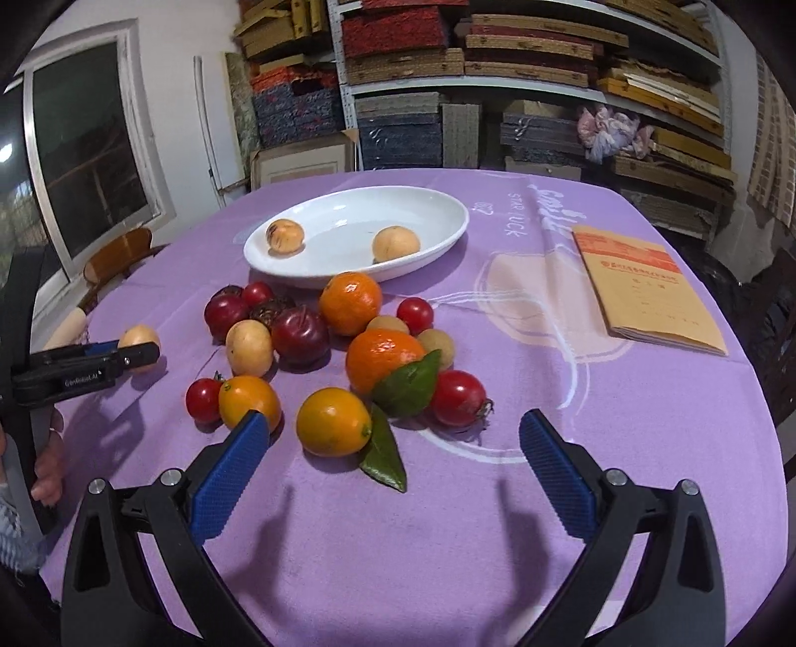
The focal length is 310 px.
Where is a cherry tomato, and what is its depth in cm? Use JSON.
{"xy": [416, 313], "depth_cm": 21.3}
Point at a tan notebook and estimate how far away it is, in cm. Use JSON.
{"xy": [647, 302], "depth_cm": 21.3}
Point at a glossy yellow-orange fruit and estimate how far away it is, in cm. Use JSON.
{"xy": [333, 421], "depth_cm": 13.9}
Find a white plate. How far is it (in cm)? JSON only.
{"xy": [341, 223], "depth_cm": 39.9}
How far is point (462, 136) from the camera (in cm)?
115.6
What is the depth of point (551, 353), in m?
0.192
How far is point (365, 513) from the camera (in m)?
0.131
